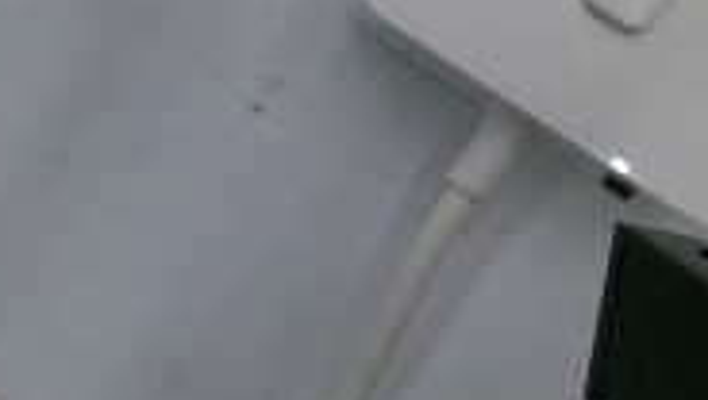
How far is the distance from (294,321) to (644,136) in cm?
8.2

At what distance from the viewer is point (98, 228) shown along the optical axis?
0.629ft

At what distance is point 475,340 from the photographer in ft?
0.64

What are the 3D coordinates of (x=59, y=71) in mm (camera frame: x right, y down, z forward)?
(-68, -30, 188)

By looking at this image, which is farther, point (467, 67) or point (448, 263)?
point (448, 263)

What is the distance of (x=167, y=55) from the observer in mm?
188

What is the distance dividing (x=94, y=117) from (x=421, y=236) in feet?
0.26

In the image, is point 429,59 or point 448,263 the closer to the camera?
point 429,59

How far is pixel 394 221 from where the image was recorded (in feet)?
0.63

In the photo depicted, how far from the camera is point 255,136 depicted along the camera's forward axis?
19.0 centimetres

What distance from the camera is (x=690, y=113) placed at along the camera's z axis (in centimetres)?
16.2

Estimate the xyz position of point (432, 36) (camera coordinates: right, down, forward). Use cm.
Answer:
(1.3, -3.0, 16.0)

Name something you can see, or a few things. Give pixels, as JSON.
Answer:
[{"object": "cord", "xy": [355, 398]}]

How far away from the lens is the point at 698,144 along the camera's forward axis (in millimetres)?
163

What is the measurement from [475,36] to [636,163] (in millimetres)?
37

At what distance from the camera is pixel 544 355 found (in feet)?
0.64

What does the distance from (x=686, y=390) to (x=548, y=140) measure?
0.263 feet
